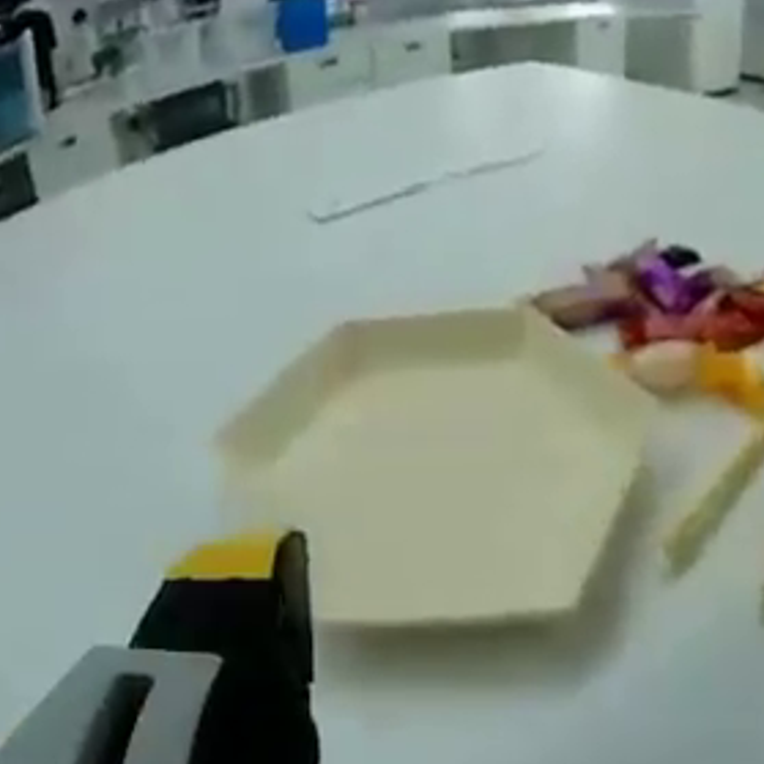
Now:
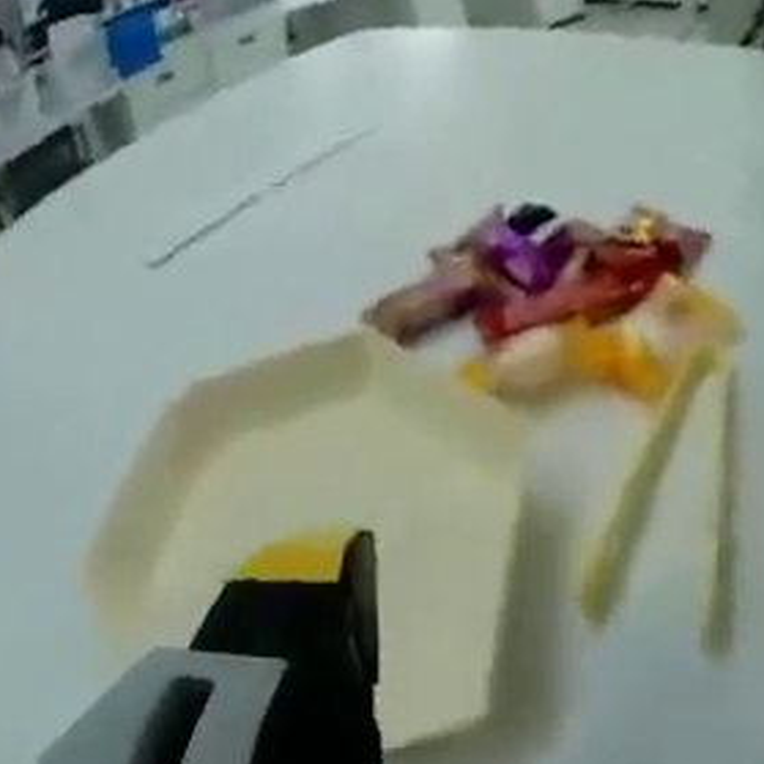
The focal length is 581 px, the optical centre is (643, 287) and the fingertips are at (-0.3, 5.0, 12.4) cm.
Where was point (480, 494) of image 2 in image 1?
[604, 456]
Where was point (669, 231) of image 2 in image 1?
out of view
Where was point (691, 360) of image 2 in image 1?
out of view
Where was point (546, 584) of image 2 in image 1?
[641, 536]
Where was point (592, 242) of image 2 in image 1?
[730, 286]
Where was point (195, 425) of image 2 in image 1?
[349, 354]
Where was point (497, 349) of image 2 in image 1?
[634, 351]
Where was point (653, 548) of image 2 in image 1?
[735, 528]
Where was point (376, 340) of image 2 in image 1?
[534, 319]
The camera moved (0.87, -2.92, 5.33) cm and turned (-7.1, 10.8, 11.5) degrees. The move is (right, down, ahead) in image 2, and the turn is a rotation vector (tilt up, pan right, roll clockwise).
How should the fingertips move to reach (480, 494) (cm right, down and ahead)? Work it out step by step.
In image 1: (604, 456)
Lens distortion: too large to triangulate
Depth ≈ 22.4 cm
Right of the camera ≈ -6.8 cm
Down from the camera ≈ 8.6 cm
From the fingertips = (right, down, depth) - fingertips = (-6.8, 8.6, 22.4) - (-0.3, 5.0, 12.4) = (-6.5, 3.6, 10.0) cm
Between the fingers? no
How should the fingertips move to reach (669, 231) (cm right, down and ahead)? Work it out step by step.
In image 1: out of view, so can't triangulate
Depth ≈ 37.2 cm
Right of the camera = (x - centre x) * depth / focal length = (669 - 643) * 37.2 / 581 = 1.7 cm
Down from the camera = (y - centre y) * depth / focal length = (231 - 287) * 37.2 / 581 = -3.6 cm
From the fingertips = (right, down, depth) - fingertips = (1.7, -3.6, 37.2) - (-0.3, 5.0, 12.4) = (2.0, -8.6, 24.8) cm
Between the fingers? no
